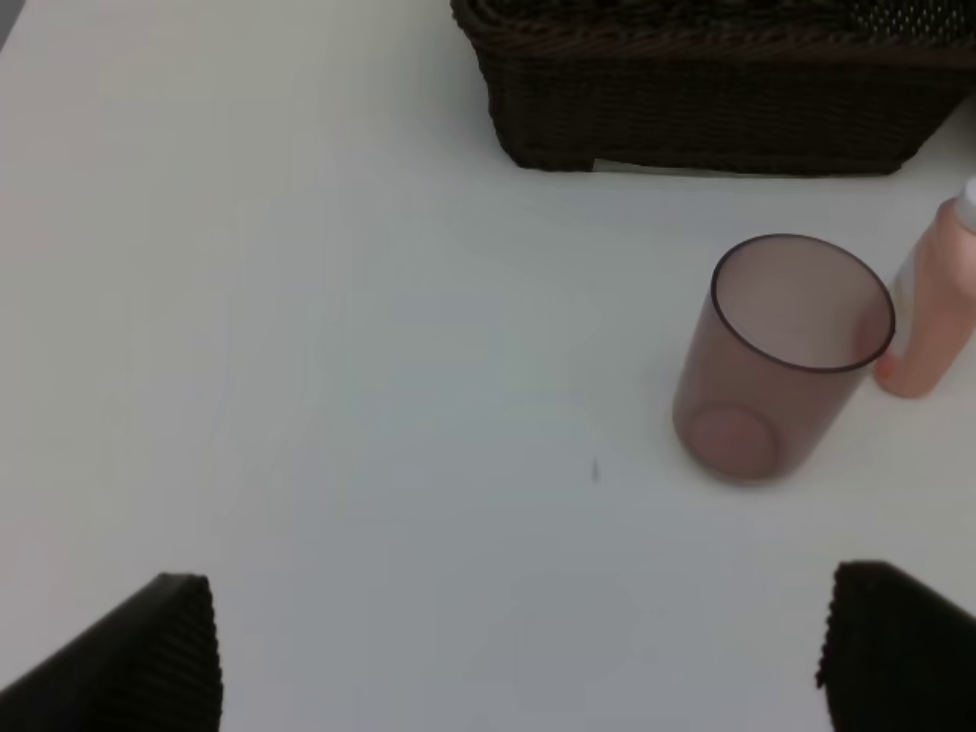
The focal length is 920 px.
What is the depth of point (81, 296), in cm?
48.9
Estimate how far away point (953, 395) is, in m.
0.47
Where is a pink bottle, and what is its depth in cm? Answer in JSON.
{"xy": [934, 293], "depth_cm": 42.7}
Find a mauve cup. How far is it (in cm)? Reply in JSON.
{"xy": [798, 316], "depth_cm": 41.1}
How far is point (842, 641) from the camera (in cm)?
11.1
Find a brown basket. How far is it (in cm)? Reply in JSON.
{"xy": [801, 87], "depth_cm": 49.0}
